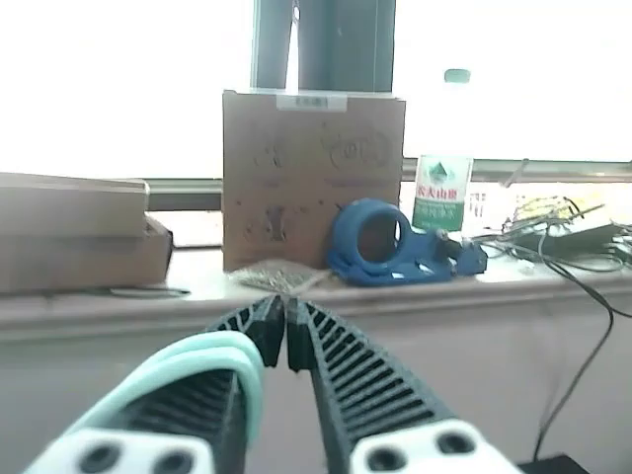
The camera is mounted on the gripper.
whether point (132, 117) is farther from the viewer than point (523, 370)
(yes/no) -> Yes
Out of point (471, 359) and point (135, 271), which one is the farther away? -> point (471, 359)
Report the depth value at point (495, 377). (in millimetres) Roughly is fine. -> 518
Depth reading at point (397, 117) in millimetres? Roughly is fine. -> 489
